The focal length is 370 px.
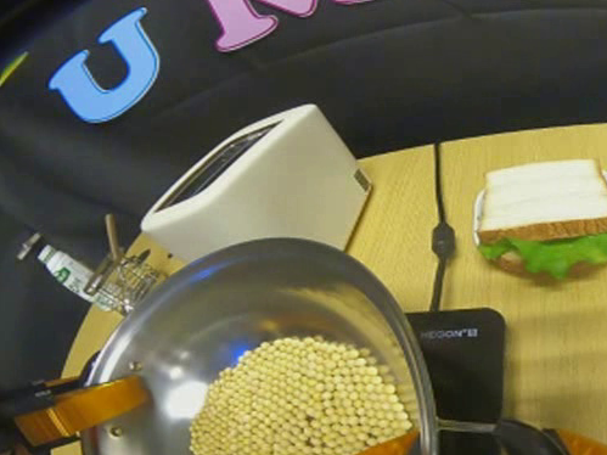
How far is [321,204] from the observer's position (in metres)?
0.345

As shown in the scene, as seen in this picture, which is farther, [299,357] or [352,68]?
[352,68]

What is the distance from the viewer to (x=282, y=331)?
245 mm

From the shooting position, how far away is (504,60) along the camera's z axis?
1.458ft

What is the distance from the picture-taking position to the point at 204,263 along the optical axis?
252 millimetres

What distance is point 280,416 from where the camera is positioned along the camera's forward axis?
19.7 cm

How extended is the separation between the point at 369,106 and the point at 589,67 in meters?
0.355

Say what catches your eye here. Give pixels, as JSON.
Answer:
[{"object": "induction cooktop", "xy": [464, 349]}]

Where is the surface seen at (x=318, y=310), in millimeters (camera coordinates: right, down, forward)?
(9, 57, 223)

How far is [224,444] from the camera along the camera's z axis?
204 mm

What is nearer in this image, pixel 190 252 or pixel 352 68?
pixel 190 252

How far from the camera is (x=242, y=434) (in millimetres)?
202

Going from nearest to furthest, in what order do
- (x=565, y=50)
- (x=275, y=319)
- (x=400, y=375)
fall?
1. (x=400, y=375)
2. (x=275, y=319)
3. (x=565, y=50)

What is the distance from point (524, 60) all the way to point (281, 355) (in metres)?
0.537

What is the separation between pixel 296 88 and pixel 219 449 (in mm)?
607

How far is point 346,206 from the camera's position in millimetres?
372

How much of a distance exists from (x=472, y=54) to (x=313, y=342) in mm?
503

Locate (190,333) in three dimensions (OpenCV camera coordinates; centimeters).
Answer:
(-9.6, 8.0, 26.4)
